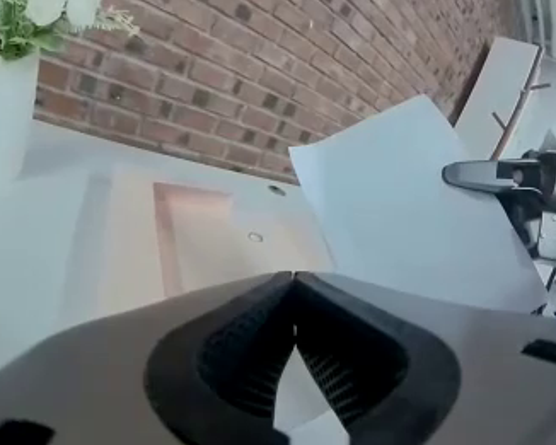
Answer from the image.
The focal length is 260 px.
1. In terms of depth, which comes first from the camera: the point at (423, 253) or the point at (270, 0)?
point at (423, 253)
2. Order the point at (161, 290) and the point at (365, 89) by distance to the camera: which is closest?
point at (161, 290)
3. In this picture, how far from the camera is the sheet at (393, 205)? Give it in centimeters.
27.6
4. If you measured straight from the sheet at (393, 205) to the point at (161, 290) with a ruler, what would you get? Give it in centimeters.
25.9
